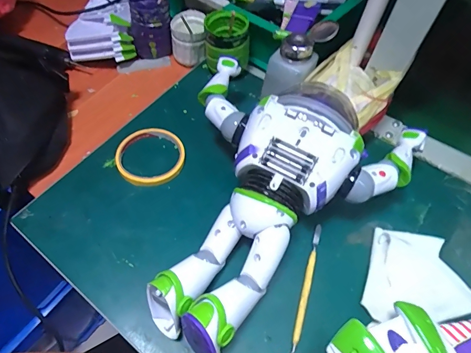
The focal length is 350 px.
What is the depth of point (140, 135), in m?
0.455
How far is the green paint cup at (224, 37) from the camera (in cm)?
52.5
